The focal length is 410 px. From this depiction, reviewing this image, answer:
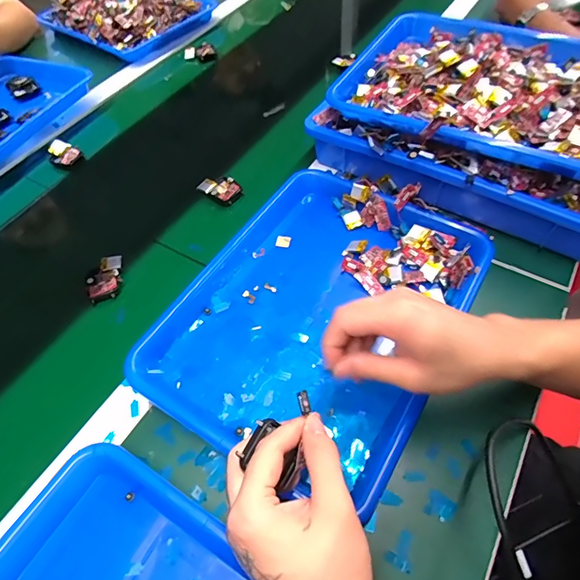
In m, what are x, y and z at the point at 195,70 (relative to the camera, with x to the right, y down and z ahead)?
(-0.172, -0.400, 0.743)

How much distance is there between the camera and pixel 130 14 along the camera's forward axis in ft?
2.415

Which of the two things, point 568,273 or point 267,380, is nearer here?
point 267,380

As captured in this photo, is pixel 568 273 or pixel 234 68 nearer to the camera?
pixel 568 273

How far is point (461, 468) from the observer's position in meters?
0.336

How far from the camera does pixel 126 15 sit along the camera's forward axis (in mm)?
734

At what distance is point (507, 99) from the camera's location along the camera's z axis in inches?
16.64

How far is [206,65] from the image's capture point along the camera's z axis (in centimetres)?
74.2

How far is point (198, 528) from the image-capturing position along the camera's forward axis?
30.8 centimetres

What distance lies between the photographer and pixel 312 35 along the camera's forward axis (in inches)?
50.19

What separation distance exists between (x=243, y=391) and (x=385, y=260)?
0.206 meters

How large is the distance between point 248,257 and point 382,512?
0.285m

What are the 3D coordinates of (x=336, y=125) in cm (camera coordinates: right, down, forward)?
(6.0, -21.3, 52.7)

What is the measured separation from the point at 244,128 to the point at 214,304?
4.178ft

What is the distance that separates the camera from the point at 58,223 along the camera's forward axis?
1044 mm

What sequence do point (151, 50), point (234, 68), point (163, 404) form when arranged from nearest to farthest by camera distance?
point (163, 404) < point (151, 50) < point (234, 68)

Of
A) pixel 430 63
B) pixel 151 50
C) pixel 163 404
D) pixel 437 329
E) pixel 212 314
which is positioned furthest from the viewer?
pixel 151 50

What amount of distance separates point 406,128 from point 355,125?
75 mm

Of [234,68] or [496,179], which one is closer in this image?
[496,179]

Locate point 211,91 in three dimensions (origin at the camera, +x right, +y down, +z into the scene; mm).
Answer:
(-278, -698, 1441)

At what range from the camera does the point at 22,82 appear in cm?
67.9

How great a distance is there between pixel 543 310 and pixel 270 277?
29.8cm

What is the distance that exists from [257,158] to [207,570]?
1.494m
